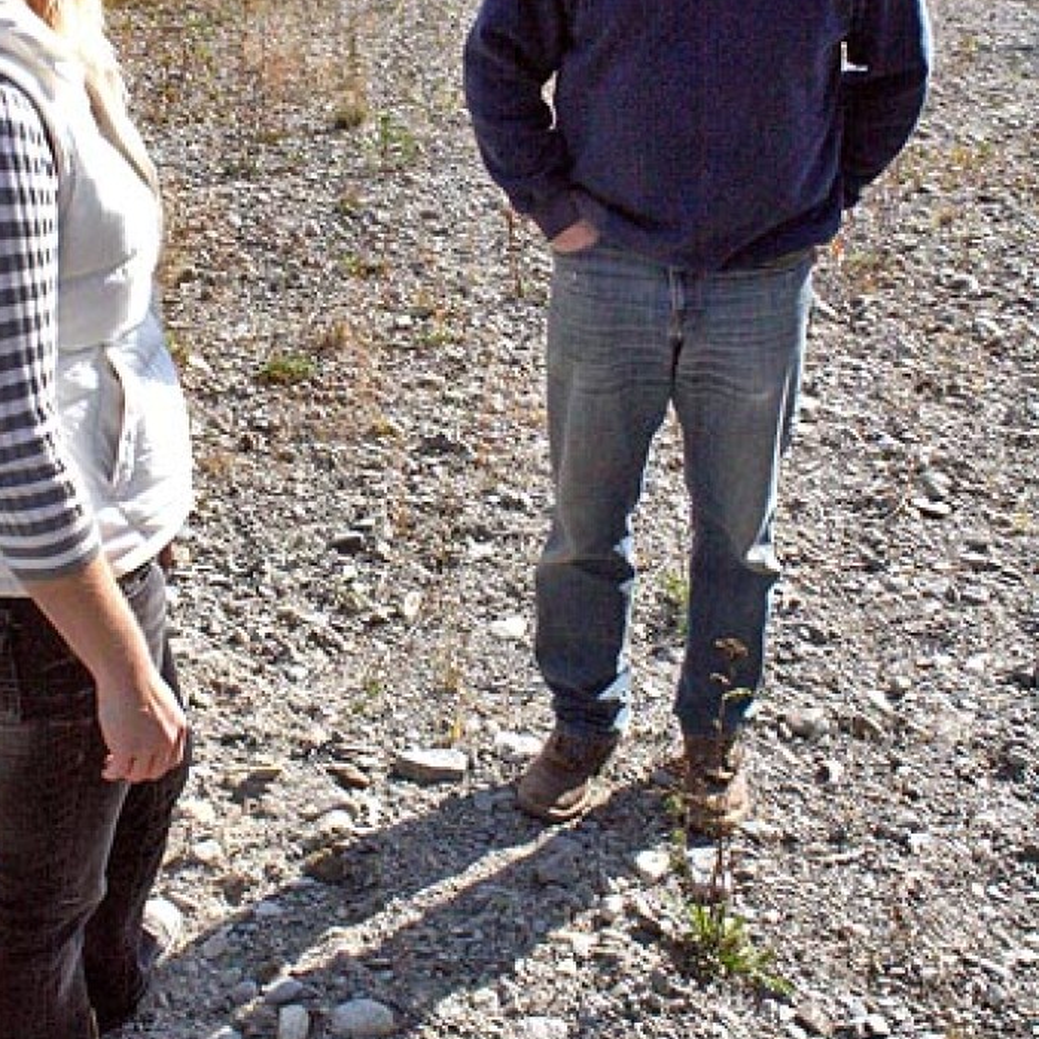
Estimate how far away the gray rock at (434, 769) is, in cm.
350.0
